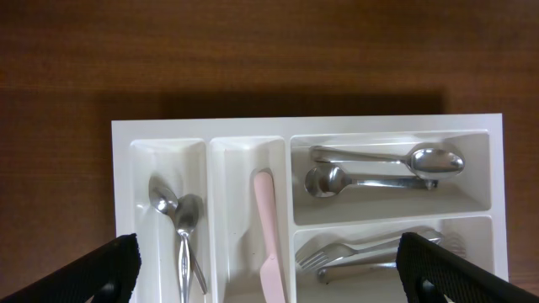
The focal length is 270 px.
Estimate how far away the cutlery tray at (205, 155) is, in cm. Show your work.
Real size: about 43.5 cm
Edge pixels: (115, 214), (503, 206)
Size in the image = sqrt((503 - 115)^2 + (214 - 206)^2) = 388 px
Depth = focal length * real size / size in the image = 270 * 43.5 / 388 = 30.3 cm
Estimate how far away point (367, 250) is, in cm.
34.3
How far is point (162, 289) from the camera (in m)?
0.32
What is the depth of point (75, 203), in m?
0.31
